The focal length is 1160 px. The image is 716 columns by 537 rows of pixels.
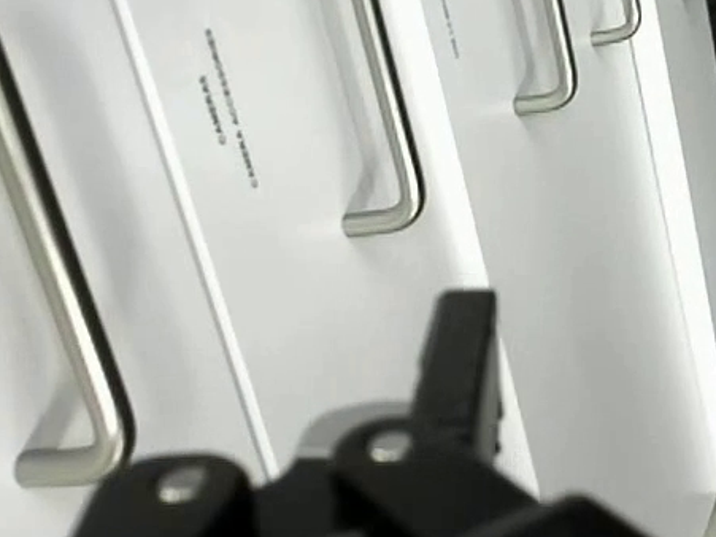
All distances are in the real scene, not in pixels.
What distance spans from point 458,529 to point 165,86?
0.737 ft

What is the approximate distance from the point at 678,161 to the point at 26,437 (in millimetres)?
510

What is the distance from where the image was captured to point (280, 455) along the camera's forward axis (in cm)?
33.8

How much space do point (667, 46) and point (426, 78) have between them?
0.311 m

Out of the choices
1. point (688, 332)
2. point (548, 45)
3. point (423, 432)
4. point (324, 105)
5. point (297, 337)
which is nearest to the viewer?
point (423, 432)

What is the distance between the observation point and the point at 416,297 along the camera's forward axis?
0.415m

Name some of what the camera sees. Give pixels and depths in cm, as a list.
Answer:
- silver bar handle (23, 194): 22.9 cm

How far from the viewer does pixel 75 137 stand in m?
0.280

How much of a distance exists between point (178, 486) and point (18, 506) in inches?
6.27

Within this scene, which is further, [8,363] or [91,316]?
[8,363]

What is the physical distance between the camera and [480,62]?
0.467 m

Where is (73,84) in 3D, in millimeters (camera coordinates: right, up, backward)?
(-63, 42, -281)

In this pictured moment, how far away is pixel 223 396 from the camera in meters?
0.319

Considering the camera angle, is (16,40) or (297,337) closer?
(16,40)

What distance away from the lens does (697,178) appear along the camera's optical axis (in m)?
0.725

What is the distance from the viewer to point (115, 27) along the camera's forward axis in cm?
29.4

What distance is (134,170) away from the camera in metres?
0.295

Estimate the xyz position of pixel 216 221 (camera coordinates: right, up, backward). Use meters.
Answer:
(-0.036, 0.013, -0.322)
